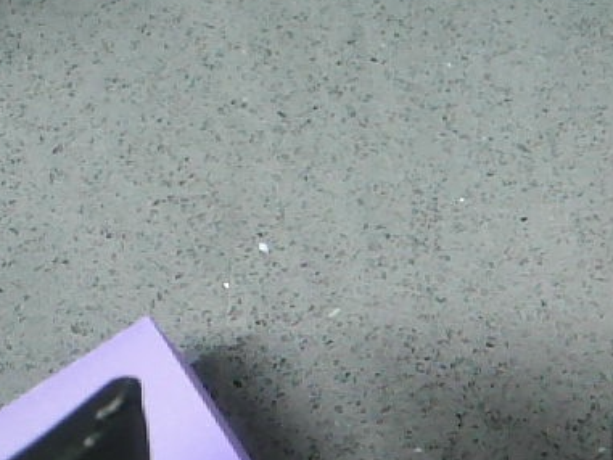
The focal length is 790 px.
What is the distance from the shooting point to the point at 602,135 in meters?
0.332

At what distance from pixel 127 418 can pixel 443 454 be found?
0.676 ft

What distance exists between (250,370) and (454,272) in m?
0.088

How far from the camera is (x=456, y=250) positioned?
1.038 ft

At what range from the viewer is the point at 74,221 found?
0.334 metres

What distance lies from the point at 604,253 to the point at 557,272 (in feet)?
0.069

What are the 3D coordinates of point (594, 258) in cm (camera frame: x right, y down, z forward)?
(11.6, 1.1, 31.0)

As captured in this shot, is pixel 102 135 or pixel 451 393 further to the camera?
pixel 102 135

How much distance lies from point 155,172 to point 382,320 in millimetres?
115

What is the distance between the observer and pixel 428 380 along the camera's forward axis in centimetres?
29.7

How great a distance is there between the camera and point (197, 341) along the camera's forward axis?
31.0 centimetres

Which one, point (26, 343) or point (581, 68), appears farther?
point (581, 68)

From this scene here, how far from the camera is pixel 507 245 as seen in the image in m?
0.316

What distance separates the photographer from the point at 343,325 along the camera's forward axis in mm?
308

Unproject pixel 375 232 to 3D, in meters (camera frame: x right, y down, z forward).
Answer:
(0.028, 0.001, 0.322)

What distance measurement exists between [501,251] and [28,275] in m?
0.188

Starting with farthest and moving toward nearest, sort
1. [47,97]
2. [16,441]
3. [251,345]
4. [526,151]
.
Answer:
[47,97]
[526,151]
[251,345]
[16,441]

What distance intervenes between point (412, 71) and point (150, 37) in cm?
12.1

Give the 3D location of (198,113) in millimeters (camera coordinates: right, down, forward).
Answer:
(-47, -51, 351)

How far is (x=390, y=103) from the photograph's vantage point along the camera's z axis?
346 millimetres

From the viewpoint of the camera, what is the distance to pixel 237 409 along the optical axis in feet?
0.979

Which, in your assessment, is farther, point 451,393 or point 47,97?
point 47,97

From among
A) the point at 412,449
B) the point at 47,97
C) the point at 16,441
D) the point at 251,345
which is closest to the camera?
the point at 16,441
